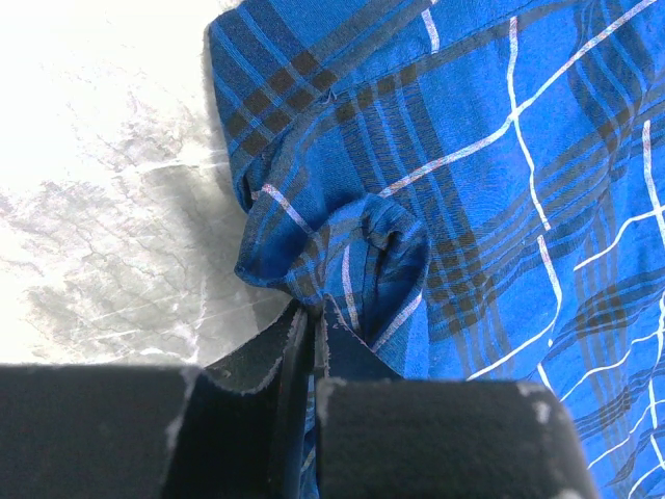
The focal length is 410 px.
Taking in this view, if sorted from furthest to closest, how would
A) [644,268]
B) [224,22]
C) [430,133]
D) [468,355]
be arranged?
1. [644,268]
2. [468,355]
3. [430,133]
4. [224,22]

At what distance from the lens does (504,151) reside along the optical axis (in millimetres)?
182

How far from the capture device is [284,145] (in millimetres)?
147

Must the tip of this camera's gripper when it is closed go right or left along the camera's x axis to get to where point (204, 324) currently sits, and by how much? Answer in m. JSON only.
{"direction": "left", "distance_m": 0.050}

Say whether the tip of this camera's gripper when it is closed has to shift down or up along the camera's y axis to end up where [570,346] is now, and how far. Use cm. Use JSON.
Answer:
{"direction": "down", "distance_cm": 5.2}

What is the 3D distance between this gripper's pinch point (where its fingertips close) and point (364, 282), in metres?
0.04

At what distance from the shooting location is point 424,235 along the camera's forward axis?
181mm

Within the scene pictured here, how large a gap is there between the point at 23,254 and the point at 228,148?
0.08 metres

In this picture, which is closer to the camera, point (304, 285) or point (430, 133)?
point (304, 285)

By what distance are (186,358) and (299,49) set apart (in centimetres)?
13.6

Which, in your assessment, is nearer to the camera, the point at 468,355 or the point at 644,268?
the point at 468,355

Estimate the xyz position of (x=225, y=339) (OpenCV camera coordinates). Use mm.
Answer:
(-48, 40, 186)

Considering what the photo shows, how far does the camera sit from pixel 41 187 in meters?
0.14

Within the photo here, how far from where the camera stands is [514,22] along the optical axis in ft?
0.54

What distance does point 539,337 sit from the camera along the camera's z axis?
0.24m

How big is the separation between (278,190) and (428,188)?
68mm

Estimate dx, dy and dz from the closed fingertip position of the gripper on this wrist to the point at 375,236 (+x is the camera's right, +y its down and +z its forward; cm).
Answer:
(2.5, -2.4, 2.6)

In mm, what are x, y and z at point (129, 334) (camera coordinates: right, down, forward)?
(-83, 34, 167)

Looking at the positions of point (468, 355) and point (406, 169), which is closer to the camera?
point (406, 169)

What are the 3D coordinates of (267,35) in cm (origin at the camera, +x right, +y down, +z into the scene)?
(-2.2, -7.4, 13.8)

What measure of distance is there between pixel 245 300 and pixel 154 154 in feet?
0.24

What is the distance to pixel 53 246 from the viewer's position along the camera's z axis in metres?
0.14

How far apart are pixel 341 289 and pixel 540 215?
11.7cm

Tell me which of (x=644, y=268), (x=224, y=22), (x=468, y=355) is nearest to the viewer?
(x=224, y=22)

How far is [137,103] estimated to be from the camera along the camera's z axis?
136mm

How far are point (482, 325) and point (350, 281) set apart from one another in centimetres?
8.4

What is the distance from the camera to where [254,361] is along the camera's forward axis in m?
0.08
